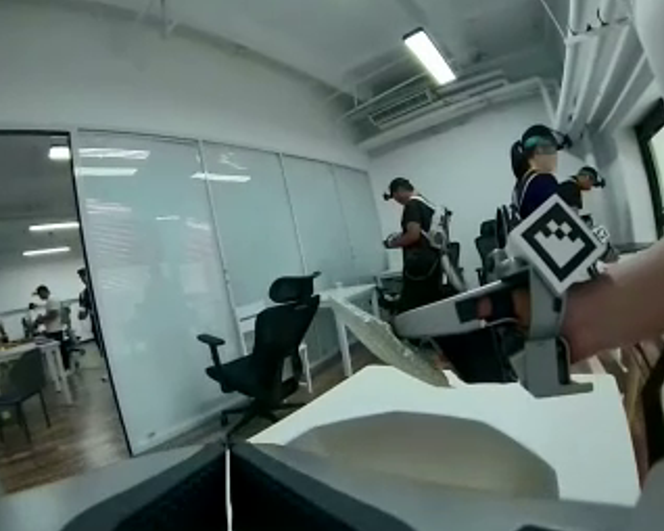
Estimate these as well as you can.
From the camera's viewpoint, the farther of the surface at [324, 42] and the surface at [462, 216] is the surface at [462, 216].
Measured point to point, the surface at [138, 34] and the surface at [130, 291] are 2.22 m apart.
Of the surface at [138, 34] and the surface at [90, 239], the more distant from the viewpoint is the surface at [138, 34].
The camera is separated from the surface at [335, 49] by 3.30 m.
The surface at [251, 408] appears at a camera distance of 1.98 m.
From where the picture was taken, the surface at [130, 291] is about 1.80 m away.
